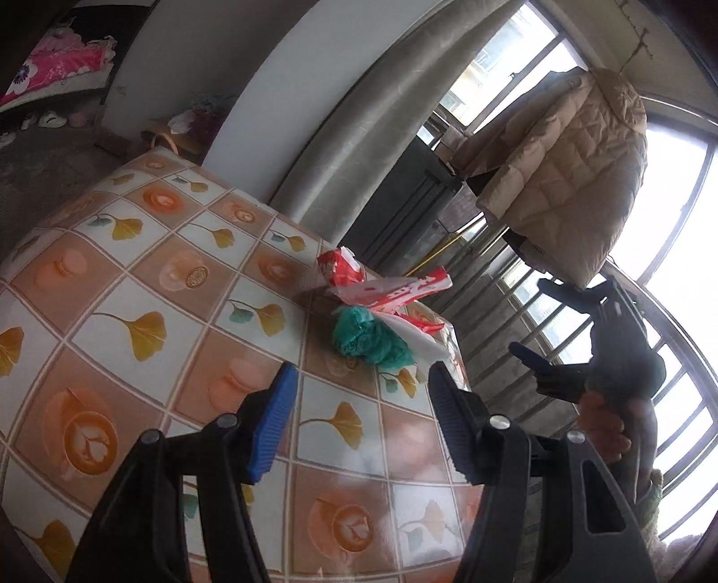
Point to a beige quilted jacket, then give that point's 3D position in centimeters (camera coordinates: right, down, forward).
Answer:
(570, 171), at (74.9, -46.2, 68.1)

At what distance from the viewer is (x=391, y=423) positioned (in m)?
0.286

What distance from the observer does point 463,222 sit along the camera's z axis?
1.368 m

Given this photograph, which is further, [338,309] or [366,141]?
[366,141]

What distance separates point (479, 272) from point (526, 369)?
72.0 cm

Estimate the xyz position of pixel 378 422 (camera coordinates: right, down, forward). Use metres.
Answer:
(0.021, 0.131, 0.277)

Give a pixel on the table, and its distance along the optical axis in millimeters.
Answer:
(135, 278), 194 millimeters

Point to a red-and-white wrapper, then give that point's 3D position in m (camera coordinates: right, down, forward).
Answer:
(395,292), at (0.039, -0.010, 0.293)

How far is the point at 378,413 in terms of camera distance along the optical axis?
0.287 meters

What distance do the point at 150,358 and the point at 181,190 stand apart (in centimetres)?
29.3

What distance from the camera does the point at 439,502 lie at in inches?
9.08

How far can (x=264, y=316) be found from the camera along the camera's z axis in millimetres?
287

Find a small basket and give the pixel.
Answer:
(166, 135)

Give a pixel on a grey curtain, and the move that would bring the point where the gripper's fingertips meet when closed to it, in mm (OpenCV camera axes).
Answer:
(359, 135), offset (1, -529, 585)

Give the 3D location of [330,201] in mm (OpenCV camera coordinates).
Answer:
(-95, -323, 847)

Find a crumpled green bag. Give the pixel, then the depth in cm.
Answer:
[368, 337], 31.8 cm

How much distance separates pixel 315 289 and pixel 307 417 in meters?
0.203

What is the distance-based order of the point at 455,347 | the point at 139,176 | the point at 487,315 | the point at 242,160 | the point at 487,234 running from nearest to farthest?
the point at 139,176
the point at 455,347
the point at 242,160
the point at 487,315
the point at 487,234

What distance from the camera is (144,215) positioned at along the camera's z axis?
24.7 cm

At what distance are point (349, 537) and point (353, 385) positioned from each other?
0.169m

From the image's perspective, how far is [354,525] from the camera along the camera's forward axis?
0.547 ft

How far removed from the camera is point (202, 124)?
80.0 centimetres
